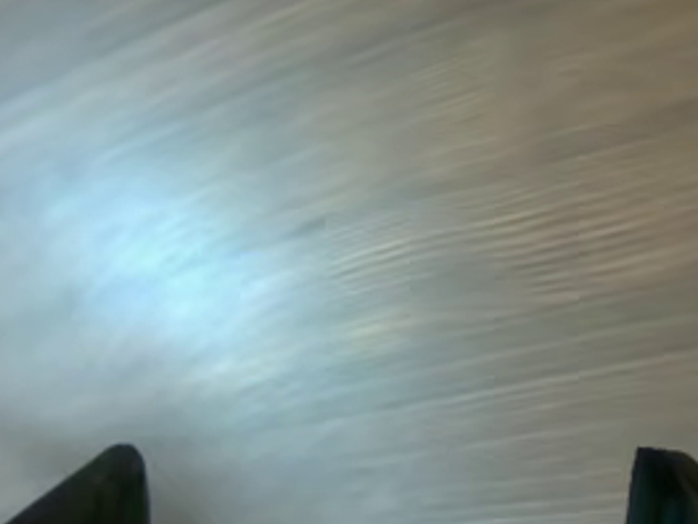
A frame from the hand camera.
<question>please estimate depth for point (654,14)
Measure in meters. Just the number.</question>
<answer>0.274</answer>
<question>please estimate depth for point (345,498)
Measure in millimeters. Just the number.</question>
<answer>342</answer>
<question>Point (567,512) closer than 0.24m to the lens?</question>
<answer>no</answer>
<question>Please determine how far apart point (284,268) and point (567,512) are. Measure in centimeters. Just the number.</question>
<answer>13.8</answer>
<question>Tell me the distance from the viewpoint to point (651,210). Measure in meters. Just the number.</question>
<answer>0.282</answer>
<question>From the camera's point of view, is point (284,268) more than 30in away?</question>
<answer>no</answer>
